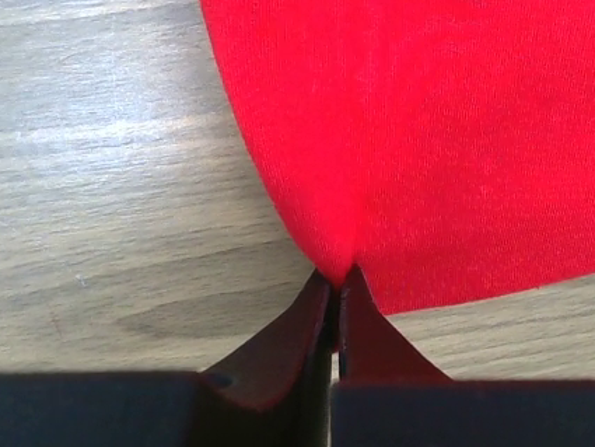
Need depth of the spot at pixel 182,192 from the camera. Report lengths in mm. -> About 140 mm.
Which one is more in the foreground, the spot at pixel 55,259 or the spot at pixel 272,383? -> The spot at pixel 272,383.
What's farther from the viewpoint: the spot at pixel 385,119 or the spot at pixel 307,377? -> The spot at pixel 385,119.
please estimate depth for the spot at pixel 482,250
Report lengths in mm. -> About 148 mm.
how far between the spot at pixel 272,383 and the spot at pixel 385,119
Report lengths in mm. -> About 77 mm.
